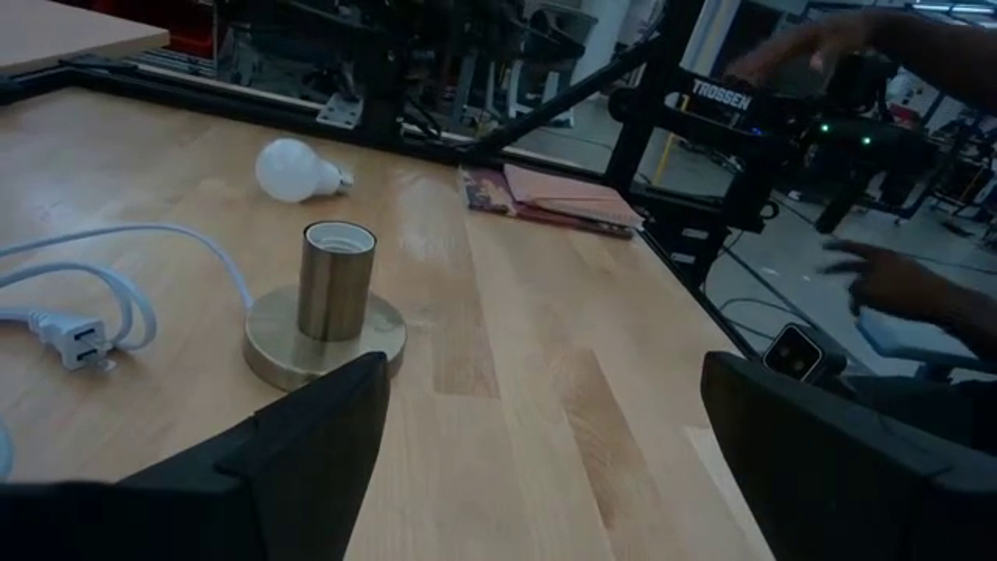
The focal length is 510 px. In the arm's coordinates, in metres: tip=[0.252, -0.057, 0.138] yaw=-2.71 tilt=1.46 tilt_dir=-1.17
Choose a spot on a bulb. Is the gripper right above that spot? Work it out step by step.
Bulb: at (296, 176)
Where the gripper would land: below the picture
Offset right in the picture ~ -0.182 m
Offset up in the picture ~ 0.375 m
Picture right, in the arm's axes = (cos(yaw), sin(yaw)) = (cos(-2.71), sin(-2.71)) = (-0.908, -0.418)
Picture up, in the arm's axes = (-sin(yaw), cos(yaw)) = (0.418, -0.908)
Move = offset right * picture right + offset up * picture up = -0.182 * (-0.908, -0.418) + 0.375 * (0.418, -0.908) = (0.322, -0.264) m
New position = tip + move = (0.252, -0.057) + (0.322, -0.264) = (0.574, -0.321) m
Length of the move = sqrt(0.322**2 + (-0.264)**2) = 0.416 m
Lined up (within 0.02 m)? 0.416 >= 0.02, so no
